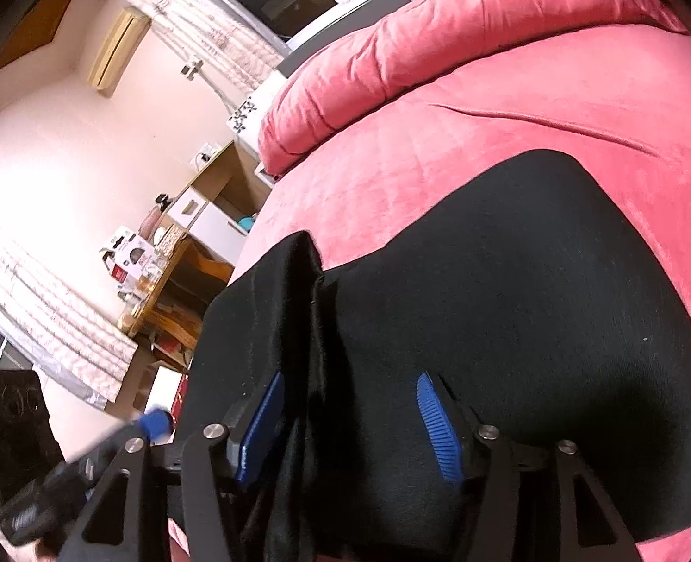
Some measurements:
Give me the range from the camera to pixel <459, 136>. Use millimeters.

265

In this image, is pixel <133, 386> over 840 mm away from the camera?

Yes

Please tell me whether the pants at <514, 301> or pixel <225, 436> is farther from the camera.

pants at <514, 301>

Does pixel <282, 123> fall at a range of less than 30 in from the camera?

Yes

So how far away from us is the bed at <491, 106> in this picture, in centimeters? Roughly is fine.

26

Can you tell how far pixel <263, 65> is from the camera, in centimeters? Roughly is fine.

137

